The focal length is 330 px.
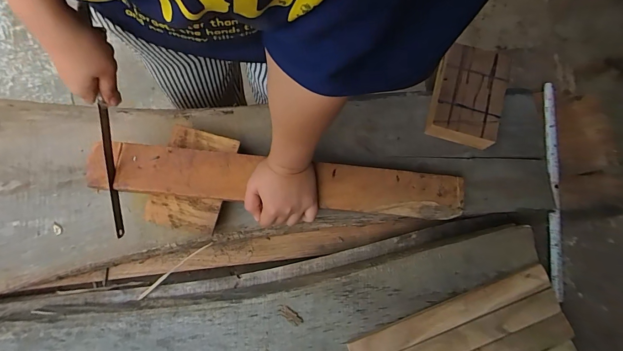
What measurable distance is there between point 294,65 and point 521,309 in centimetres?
48.6

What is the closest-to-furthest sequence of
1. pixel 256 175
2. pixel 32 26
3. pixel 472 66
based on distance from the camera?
1. pixel 32 26
2. pixel 256 175
3. pixel 472 66

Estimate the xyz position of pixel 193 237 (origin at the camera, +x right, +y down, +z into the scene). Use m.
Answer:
(-0.188, 0.099, 0.533)

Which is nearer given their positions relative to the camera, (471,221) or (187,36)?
(187,36)

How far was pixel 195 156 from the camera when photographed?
1.622 ft

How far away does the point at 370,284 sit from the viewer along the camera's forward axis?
508 millimetres

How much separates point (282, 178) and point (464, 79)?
35.1 centimetres

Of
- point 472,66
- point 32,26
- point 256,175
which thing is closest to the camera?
point 32,26

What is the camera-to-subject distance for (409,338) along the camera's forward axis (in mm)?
490

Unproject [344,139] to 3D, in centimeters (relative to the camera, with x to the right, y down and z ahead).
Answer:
(5.6, -6.2, 57.2)

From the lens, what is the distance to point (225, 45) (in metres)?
0.416

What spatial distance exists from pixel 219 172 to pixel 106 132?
15.6 centimetres

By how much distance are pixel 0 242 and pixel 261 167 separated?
0.436 meters

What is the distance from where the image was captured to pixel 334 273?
51.7 cm

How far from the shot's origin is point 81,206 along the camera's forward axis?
1.772 feet

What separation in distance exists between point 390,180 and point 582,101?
41.4cm

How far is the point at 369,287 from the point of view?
50.8cm

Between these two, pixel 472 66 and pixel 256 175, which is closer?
pixel 256 175

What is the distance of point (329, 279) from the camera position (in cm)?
51.1

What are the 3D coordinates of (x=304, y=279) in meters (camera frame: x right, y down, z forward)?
(-0.011, 0.161, 0.520)

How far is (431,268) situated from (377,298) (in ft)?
0.313

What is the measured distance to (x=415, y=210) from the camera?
20.78 inches

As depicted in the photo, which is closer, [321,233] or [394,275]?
[394,275]
